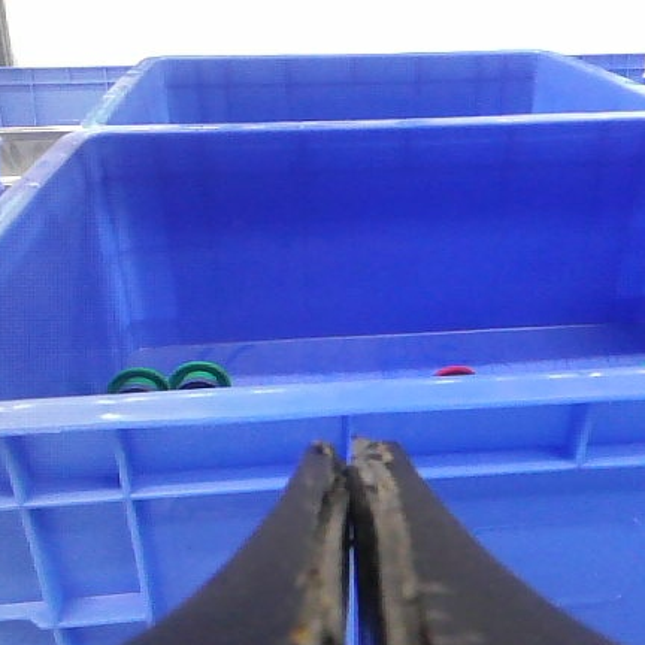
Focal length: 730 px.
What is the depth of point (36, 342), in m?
0.347
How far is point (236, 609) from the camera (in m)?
0.070
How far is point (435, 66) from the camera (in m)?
0.788
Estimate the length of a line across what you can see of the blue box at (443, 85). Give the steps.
Actual size ~ 43.4 cm
Edge pixels: (110, 91), (631, 82)
Apparent size = sqrt((631 - 110)**2 + (91 - 82)**2) = 521 px
